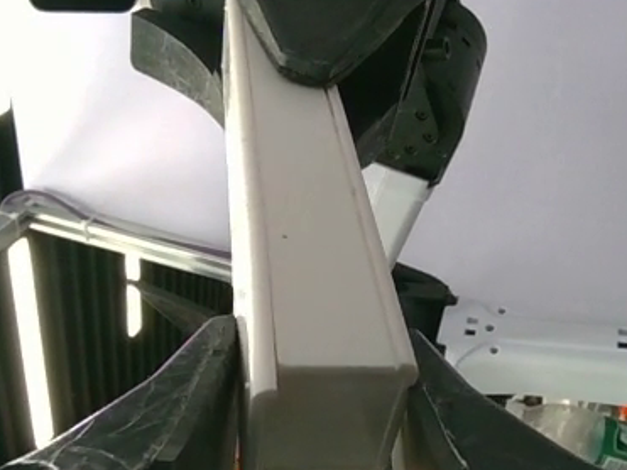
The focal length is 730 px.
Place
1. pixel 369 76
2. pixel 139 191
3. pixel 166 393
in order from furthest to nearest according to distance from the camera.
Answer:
pixel 139 191 → pixel 369 76 → pixel 166 393

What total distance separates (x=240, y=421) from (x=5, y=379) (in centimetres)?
359.7

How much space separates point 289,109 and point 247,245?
0.151 ft

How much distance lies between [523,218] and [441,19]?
493 mm

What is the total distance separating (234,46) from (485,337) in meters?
0.39

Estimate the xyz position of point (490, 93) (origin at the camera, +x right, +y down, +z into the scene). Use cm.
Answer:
(18.1, -14.3, 74.2)

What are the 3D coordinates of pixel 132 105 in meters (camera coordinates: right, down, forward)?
(-0.216, -0.154, 0.884)

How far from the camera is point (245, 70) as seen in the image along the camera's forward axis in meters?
0.18

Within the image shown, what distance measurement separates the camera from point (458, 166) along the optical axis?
2.611 feet

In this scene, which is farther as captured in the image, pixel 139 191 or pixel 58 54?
pixel 139 191

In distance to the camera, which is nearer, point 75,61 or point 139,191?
point 75,61

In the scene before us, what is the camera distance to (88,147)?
93.8 cm

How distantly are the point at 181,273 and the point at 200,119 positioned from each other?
0.794 feet

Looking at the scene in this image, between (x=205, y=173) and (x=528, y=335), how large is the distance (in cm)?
50.3

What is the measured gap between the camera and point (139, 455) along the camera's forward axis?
7.8 cm

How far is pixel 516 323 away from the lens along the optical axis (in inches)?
20.73

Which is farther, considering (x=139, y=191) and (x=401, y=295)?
(x=139, y=191)

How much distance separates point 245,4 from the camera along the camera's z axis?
0.644 ft

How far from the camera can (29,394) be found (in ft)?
11.14

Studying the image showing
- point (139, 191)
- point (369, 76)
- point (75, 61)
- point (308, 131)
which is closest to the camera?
point (308, 131)

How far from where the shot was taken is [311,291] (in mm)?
118

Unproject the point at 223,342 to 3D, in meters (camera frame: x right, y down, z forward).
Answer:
(-0.015, 0.018, 0.126)

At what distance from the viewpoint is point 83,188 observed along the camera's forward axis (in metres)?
0.98
